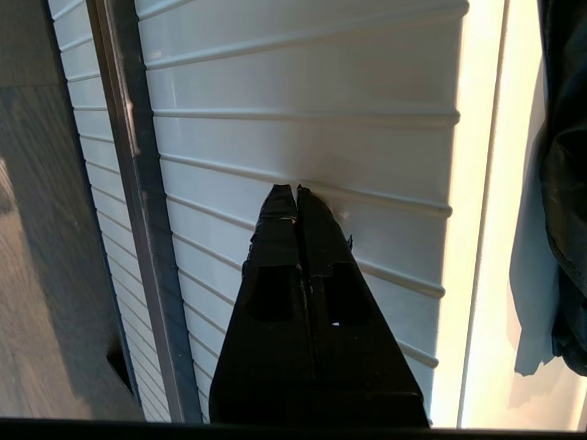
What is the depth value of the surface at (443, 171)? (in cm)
10.2 cm
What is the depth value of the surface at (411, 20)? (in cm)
9.7 cm
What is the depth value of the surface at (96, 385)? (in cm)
48.2 cm
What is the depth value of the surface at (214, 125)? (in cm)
16.9 cm
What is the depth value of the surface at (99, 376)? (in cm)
48.4 cm
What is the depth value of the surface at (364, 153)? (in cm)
11.7 cm
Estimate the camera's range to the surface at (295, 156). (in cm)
13.8 cm
